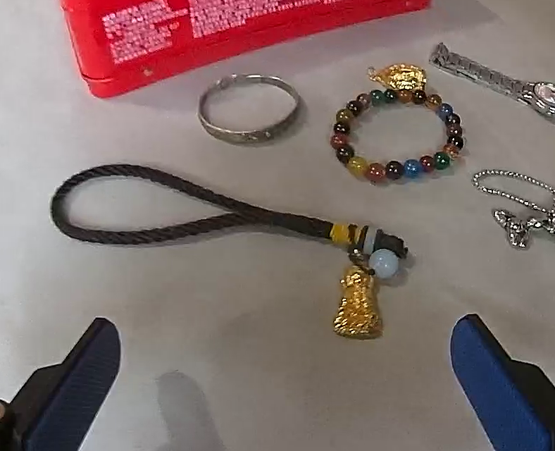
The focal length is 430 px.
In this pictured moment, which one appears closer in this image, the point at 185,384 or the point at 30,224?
the point at 185,384

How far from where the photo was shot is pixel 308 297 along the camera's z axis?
0.146m

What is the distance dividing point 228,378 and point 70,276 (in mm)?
71

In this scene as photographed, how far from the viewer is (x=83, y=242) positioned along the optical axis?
0.158 metres

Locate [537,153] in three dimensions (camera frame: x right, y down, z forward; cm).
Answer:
(13.2, -3.5, 18.9)

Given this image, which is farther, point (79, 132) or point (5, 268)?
point (79, 132)

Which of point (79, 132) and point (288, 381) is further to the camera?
point (79, 132)

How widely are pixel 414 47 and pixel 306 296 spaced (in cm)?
17.6

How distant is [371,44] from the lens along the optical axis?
23.8cm

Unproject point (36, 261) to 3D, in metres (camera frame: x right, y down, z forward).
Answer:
(-0.095, 0.016, 0.152)

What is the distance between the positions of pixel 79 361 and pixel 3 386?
0.066m

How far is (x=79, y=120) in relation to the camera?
19.8 centimetres

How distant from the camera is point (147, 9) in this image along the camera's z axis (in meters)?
0.182

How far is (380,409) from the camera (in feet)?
0.406

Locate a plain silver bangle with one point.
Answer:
(248, 108)

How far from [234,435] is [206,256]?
0.212 ft

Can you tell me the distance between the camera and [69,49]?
237 mm

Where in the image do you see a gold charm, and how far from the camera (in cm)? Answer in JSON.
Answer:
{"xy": [403, 79], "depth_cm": 21.0}

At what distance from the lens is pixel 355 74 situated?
0.220 m
